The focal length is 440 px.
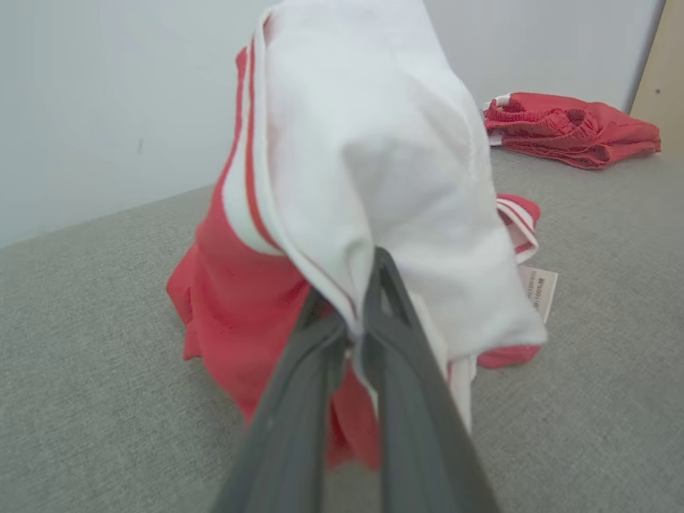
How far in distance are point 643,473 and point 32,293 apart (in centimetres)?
33.1

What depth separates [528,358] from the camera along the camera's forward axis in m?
0.22

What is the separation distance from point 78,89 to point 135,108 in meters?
0.06

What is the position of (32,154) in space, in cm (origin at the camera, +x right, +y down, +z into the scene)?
(-31.8, -10.5, 44.2)

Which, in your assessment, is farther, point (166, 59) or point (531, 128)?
point (166, 59)

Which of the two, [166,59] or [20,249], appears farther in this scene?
[166,59]

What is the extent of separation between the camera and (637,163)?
452mm

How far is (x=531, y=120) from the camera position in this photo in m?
0.42

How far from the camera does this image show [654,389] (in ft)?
0.71

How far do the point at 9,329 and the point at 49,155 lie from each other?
29.4 cm

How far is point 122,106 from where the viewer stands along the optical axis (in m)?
0.47

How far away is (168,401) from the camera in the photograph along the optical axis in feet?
0.64

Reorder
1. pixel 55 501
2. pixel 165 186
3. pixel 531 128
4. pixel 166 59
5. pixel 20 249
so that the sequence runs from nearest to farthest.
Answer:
1. pixel 55 501
2. pixel 20 249
3. pixel 531 128
4. pixel 166 59
5. pixel 165 186

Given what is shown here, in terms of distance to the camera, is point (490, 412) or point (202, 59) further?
point (202, 59)

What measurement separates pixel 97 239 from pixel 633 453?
344 mm

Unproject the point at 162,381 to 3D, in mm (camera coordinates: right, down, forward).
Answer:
(-83, 58, 204)

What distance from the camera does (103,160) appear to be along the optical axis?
486 mm

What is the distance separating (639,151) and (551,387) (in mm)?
367

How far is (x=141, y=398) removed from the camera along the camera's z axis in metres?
0.20

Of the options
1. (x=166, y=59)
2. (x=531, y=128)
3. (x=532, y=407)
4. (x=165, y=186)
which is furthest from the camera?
(x=165, y=186)

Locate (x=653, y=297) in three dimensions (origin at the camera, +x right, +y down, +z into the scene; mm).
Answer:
(199, 26, 272)

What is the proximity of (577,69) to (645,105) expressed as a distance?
0.18 meters

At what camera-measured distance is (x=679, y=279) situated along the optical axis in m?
0.29
